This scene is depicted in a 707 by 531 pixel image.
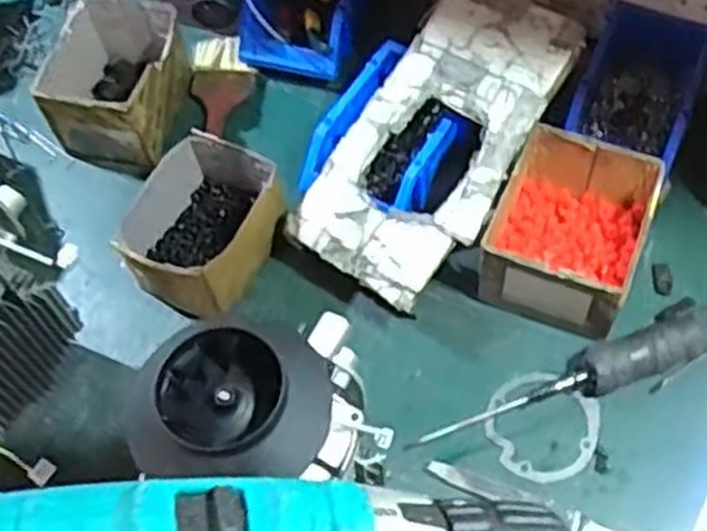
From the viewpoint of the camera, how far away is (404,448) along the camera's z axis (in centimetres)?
78.8

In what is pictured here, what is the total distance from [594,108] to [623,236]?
0.177 metres

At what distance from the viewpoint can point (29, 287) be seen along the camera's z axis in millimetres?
744

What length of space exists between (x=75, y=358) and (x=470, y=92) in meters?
0.448

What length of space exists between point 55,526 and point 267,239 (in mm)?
631

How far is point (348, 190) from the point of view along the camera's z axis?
0.834 meters

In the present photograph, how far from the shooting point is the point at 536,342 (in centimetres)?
81.8

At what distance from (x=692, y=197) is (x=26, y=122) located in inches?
29.67

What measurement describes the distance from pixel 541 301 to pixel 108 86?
55.6cm

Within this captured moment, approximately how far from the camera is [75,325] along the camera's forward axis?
0.829 meters

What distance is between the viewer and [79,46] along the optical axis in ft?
3.204

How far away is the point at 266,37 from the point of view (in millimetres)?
999

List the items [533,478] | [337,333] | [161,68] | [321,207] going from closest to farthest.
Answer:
[337,333] → [533,478] → [321,207] → [161,68]

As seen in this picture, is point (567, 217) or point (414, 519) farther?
point (567, 217)

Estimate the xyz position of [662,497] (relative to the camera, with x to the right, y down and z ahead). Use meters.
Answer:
(0.268, 0.201, 0.748)

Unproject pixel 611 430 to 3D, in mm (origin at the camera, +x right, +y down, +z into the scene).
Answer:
(233, 148, 778)

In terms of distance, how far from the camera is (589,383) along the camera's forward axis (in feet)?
2.556

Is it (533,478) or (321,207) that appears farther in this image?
(321,207)

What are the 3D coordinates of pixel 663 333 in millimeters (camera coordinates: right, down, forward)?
(281, 61, 777)

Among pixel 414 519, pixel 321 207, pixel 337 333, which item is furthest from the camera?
pixel 321 207

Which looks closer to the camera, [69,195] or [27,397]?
[27,397]

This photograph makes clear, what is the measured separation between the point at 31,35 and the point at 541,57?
62.2 cm

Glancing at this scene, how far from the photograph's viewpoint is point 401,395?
82.2 centimetres
